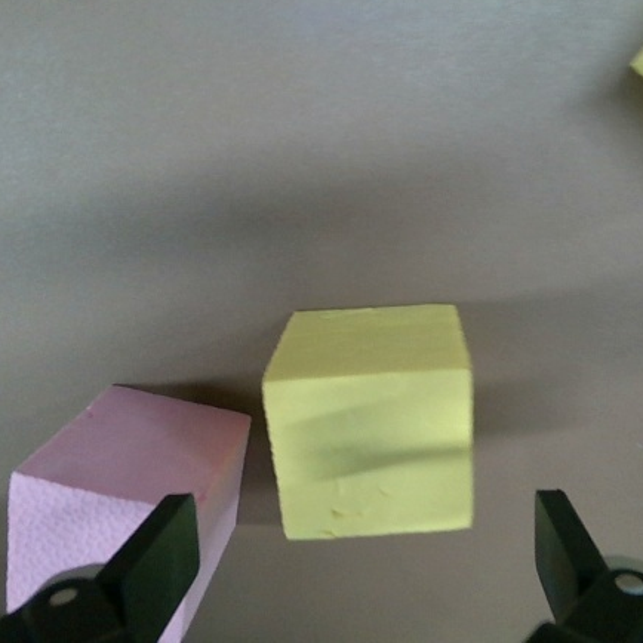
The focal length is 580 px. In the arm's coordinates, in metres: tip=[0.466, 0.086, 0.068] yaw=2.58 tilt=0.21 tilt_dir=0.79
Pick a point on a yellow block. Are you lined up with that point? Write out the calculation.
Yellow block: pixel (366, 387)
Where the gripper would land: (371, 469)
Gap right in the picture ~ 0.000 m
Gap up in the picture ~ 0.028 m
Picture right, in the arm's axes = (cos(yaw), sin(yaw)) = (cos(2.58), sin(2.58)) = (-0.846, 0.533)
Picture up, in the arm's axes = (-sin(yaw), cos(yaw)) = (-0.533, -0.846)
Move = gap right * picture right + gap up * picture up = 0.000 * (-0.846, 0.533) + 0.028 * (-0.533, -0.846) = (-0.015, -0.024) m
Goal = tip + move = (0.466, 0.086) + (-0.015, -0.024) = (0.451, 0.062) m
Distance to move = sqrt((-0.015)**2 + (-0.024)**2) = 0.028 m
Lined up (within 0.02 m)? 0.028 >= 0.02, so no
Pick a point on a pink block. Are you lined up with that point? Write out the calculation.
Pink block: pixel (140, 446)
Where the gripper would land: (371, 469)
Gap right in the picture ~ -0.085 m
Gap up in the picture ~ -0.009 m, after correcting for the viewing angle (in raw pixels, the point is above the landing spot)
Picture right, in the arm's axes = (cos(yaw), sin(yaw)) = (cos(2.58), sin(2.58)) = (-0.846, 0.533)
Picture up, in the arm's axes = (-sin(yaw), cos(yaw)) = (-0.533, -0.846)
Move = gap right * picture right + gap up * picture up = -0.085 * (-0.846, 0.533) + (-0.009) * (-0.533, -0.846) = (0.077, -0.038) m
Goal = tip + move = (0.466, 0.086) + (0.077, -0.038) = (0.543, 0.048) m
Distance to move = sqrt(0.077**2 + (-0.038)**2) = 0.086 m
Lined up (within 0.02 m)? 0.086 >= 0.02, so no
